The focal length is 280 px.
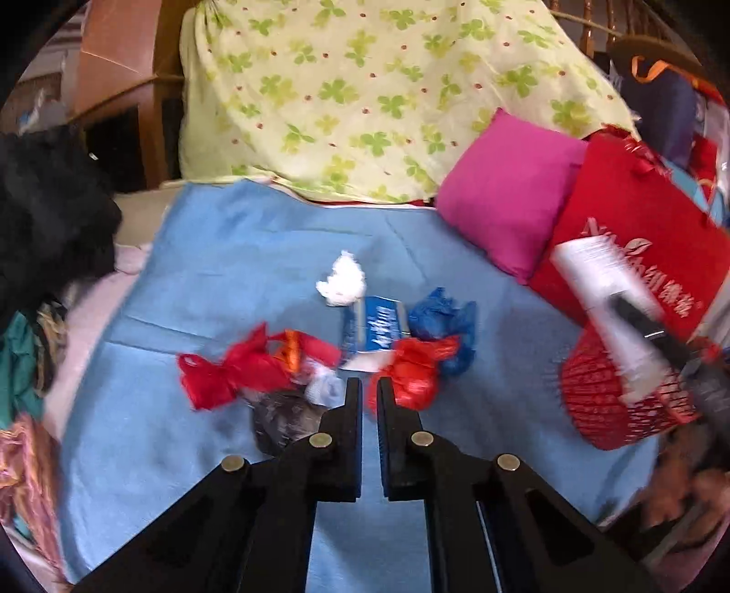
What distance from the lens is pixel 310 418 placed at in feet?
0.700

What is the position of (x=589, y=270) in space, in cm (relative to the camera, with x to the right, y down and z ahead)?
(15.3, -2.9, 14.3)

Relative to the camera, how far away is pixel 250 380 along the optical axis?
9.54 inches

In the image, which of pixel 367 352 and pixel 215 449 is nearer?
pixel 215 449

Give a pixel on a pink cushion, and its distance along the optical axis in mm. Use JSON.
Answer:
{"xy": [503, 200], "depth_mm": 472}

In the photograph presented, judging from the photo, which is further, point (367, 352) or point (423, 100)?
point (423, 100)

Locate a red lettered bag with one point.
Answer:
(638, 228)

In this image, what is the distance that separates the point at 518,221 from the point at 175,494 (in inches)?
25.25

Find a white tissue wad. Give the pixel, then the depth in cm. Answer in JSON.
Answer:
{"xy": [341, 280], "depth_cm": 37.3}

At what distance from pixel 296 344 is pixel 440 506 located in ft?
0.768

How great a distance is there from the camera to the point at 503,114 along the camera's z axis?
55.0 centimetres

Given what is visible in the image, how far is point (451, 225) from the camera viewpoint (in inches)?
25.48

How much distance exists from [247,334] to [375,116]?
2.684ft

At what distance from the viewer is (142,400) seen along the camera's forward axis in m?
0.233

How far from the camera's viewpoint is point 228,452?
216mm

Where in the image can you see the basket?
(607, 402)

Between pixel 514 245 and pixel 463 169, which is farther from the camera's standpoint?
pixel 463 169

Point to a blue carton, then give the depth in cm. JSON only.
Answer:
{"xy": [378, 328], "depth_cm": 30.8}

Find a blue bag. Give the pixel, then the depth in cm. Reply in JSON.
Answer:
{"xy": [441, 323], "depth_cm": 29.0}

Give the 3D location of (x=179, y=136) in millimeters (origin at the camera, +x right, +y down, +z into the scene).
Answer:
(-646, -616, 667)

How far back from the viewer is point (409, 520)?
0.614 ft

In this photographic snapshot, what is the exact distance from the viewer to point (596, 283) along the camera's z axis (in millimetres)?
138

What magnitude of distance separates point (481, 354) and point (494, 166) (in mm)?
426
